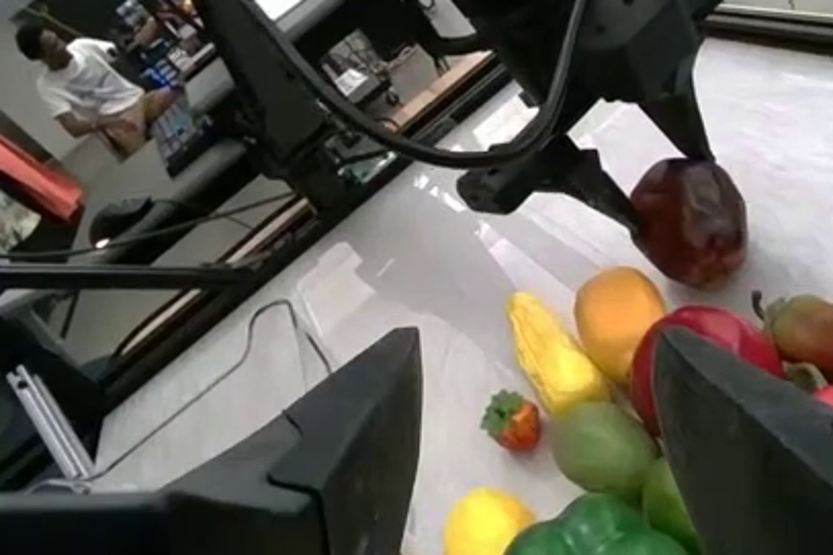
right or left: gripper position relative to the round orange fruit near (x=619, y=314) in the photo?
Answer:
Left
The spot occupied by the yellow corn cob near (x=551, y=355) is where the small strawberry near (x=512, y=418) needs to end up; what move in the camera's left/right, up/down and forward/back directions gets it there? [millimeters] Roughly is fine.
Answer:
23 millimeters to the right, then 37 millimeters up, then 0 millimeters forward
